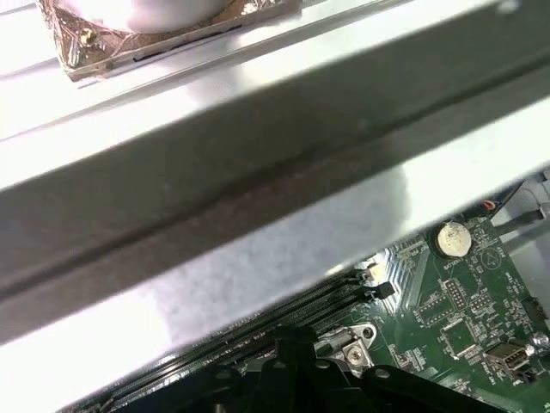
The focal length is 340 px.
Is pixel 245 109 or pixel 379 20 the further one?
pixel 379 20

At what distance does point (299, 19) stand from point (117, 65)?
0.408ft

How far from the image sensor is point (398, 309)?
18.5 centimetres

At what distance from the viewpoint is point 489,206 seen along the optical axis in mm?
180

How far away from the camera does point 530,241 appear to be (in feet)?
0.710

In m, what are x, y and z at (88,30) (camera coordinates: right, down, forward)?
(-0.115, -0.111, 0.207)

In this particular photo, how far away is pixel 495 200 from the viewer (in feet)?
0.693

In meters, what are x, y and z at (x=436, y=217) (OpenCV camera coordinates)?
(0.016, 0.001, 0.033)

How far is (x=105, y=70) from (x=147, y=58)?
2.7 cm

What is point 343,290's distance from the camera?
181mm

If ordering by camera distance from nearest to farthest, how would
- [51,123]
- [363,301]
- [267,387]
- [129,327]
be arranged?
[129,327]
[267,387]
[363,301]
[51,123]

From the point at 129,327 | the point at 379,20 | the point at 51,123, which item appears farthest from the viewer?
the point at 379,20

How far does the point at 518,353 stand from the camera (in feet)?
0.573

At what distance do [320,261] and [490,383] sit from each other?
0.210m

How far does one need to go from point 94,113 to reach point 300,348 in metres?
0.183

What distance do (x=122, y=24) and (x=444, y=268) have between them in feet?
0.789

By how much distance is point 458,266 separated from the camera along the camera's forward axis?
193 millimetres

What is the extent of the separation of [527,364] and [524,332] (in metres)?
0.019

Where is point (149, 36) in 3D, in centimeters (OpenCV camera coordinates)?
(-7.9, -10.9, 21.2)

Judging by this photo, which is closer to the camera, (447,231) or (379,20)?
(447,231)

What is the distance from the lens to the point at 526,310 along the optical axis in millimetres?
192

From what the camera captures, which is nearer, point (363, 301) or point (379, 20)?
point (363, 301)

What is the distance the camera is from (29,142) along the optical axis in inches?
7.89
